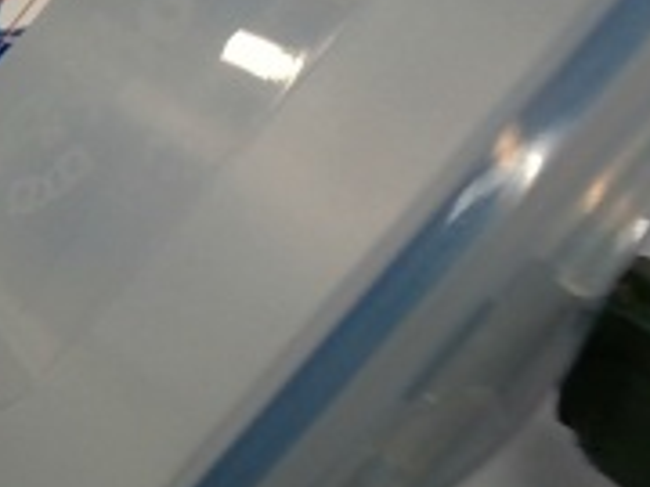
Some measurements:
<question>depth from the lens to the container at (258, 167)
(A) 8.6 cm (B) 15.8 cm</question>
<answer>(A)</answer>
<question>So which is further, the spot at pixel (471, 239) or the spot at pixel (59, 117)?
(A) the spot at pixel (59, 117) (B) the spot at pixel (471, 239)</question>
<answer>(A)</answer>
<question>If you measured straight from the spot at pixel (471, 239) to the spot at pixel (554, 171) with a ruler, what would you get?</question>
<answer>1.0 cm</answer>
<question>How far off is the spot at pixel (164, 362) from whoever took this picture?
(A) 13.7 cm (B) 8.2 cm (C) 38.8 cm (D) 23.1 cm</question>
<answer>(B)</answer>
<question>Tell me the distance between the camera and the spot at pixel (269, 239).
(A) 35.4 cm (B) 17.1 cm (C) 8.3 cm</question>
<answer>(C)</answer>
